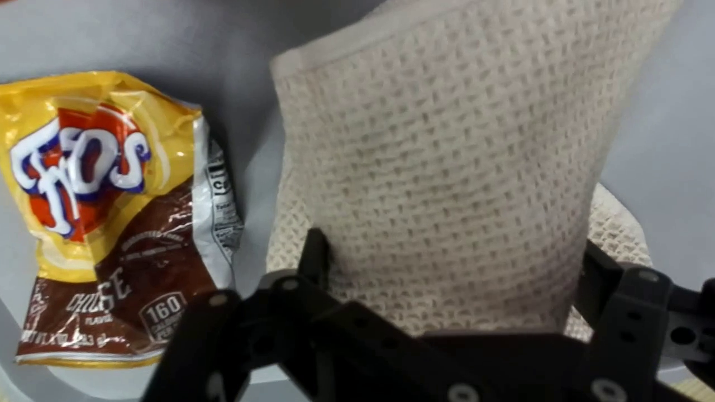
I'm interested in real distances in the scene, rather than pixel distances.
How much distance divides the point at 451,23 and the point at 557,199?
0.189 feet

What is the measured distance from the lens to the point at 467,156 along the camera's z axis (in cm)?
11.2

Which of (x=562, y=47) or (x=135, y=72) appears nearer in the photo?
(x=562, y=47)

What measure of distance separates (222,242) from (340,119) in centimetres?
9.9

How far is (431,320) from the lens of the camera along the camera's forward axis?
0.424 feet

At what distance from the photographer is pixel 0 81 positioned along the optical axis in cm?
18.2

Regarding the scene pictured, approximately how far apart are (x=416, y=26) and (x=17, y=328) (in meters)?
0.278

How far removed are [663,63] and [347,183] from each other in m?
0.137

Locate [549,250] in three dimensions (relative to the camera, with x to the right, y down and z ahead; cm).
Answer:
(5.5, 1.6, 11.9)

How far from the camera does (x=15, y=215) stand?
0.688 feet

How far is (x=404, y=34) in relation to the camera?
4.14 inches

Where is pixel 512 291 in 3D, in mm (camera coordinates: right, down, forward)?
(45, 29, 122)

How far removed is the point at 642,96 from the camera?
166 millimetres

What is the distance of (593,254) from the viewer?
5.12 inches

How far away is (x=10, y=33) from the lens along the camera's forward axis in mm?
174

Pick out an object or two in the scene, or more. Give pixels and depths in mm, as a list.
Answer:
- beige cloth [447, 168]: 114 mm

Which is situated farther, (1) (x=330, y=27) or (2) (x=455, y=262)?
(1) (x=330, y=27)
